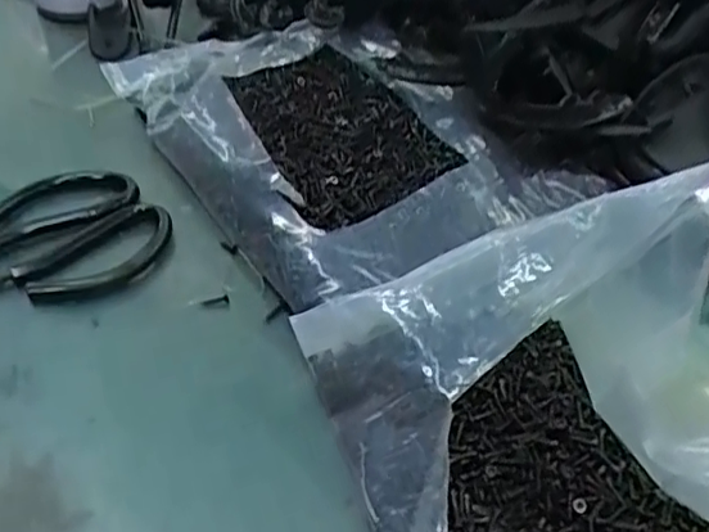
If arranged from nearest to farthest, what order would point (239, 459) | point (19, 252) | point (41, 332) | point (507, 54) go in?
point (239, 459), point (41, 332), point (19, 252), point (507, 54)

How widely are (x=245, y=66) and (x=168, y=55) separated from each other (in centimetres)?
5.6

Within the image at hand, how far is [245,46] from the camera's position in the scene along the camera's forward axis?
1.806ft

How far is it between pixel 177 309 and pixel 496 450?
0.583 feet

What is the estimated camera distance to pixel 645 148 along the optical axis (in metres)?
0.439

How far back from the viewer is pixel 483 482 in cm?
30.1

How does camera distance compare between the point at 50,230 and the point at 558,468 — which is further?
the point at 50,230

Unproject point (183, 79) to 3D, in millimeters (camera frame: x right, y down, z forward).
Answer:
(-122, -133, 515)

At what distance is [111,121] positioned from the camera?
51.5 cm

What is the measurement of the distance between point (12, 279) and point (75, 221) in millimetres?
55

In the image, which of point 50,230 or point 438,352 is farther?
point 50,230

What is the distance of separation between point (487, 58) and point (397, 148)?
0.104 m

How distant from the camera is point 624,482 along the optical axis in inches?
11.83

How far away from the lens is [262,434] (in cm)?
33.3

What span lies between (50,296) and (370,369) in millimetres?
174

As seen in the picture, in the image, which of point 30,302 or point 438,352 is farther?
point 30,302

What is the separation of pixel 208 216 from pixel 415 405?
17.9 cm

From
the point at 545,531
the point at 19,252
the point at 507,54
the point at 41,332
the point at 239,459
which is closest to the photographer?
the point at 545,531

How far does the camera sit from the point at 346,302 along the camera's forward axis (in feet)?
1.109

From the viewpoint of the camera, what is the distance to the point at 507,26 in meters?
0.466

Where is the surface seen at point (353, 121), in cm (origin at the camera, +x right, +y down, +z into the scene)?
(0.0, -9.0, 45.0)

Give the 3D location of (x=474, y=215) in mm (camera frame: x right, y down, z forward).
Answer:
(66, -28, 399)

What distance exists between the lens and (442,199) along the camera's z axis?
0.400 meters
